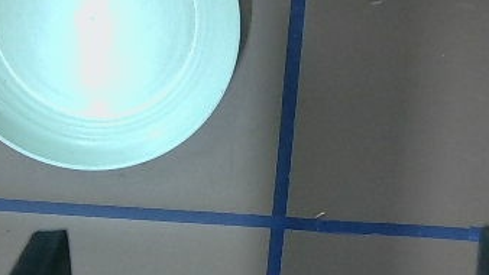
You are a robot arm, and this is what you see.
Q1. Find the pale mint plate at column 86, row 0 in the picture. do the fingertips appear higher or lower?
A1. lower

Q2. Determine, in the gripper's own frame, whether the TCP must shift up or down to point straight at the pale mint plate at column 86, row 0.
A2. up

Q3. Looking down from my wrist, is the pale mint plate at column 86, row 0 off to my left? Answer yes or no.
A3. yes

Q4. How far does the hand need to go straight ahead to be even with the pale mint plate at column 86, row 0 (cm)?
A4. 29.8

